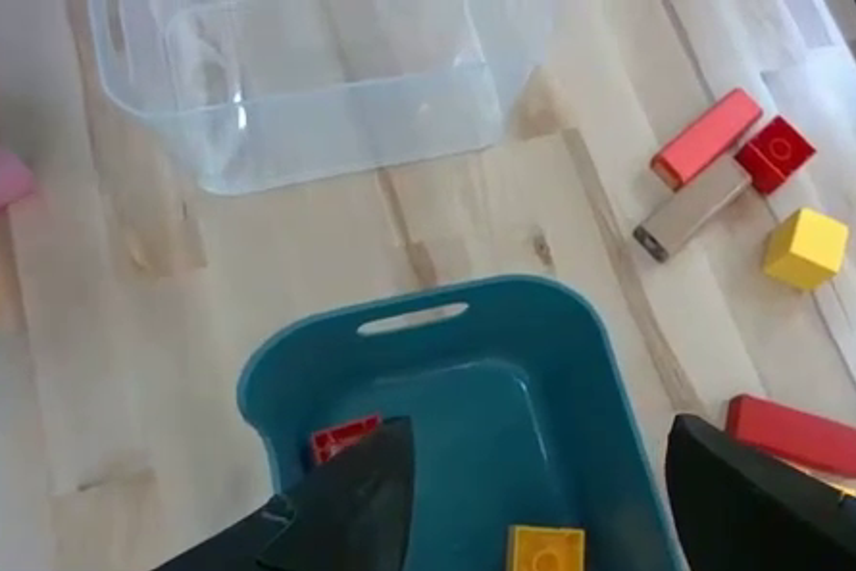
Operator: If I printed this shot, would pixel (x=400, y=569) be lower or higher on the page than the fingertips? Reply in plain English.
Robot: Pixel (x=400, y=569) is lower in the shot.
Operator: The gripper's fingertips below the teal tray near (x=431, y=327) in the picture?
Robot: Yes.
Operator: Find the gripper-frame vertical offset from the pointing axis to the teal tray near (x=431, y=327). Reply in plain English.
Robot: Move 35 millimeters down.
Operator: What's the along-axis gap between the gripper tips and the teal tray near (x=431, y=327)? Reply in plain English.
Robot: The teal tray near (x=431, y=327): 163 millimeters.
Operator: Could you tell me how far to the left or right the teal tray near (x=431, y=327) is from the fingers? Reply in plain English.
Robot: Roughly 38 millimeters left.
